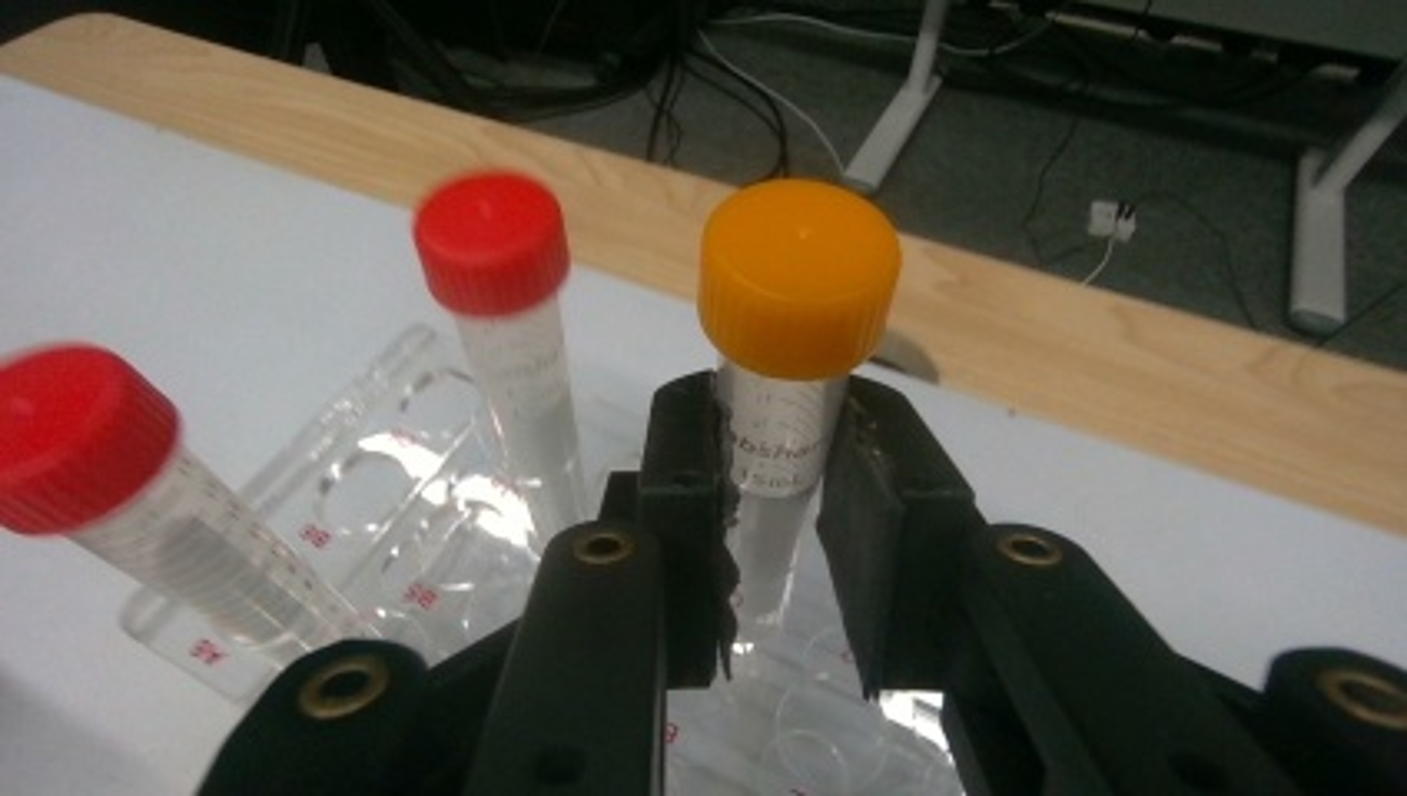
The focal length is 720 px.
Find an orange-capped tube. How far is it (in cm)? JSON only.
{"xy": [798, 273], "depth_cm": 6.0}
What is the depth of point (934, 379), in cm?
27.4
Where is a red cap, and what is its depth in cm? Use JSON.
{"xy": [91, 422], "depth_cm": 8.0}
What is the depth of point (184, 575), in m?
0.100
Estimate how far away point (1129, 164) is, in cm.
138.1
